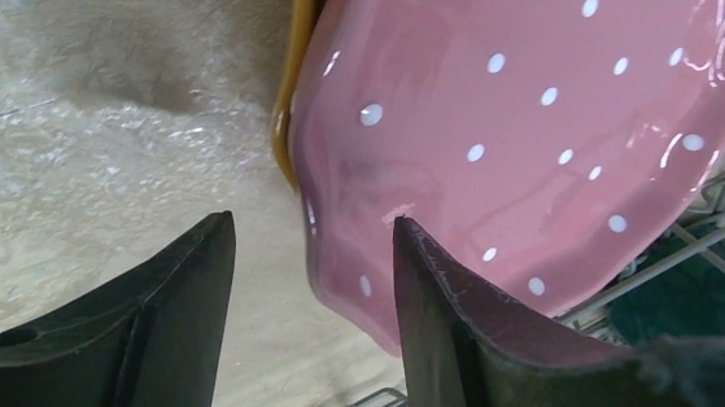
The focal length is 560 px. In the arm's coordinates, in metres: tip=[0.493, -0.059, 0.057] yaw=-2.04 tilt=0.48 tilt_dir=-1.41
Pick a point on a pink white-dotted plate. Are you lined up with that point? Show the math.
Pink white-dotted plate: pixel (560, 7)
Spot straight below the gripper: (303, 207)
Error right in the picture ≈ 0.087 m
Error up in the picture ≈ 0.042 m
Picture right, in the arm's axes = (cos(yaw), sin(yaw)) = (cos(-2.04), sin(-2.04)) = (-0.452, -0.892)
Picture up, in the arm's axes = (-sin(yaw), cos(yaw)) = (0.892, -0.452)
Move = error right × picture right + error up × picture up = 0.087 × (-0.452, -0.892) + 0.042 × (0.892, -0.452) = (-0.002, -0.097) m
Target = tip + move = (0.493, -0.059) + (-0.002, -0.097) = (0.491, -0.156) m
Distance to move = √((-0.002)² + (-0.097)²) = 0.097 m
Lined up (within 0.02 m)? 0.097 ≥ 0.02, so no
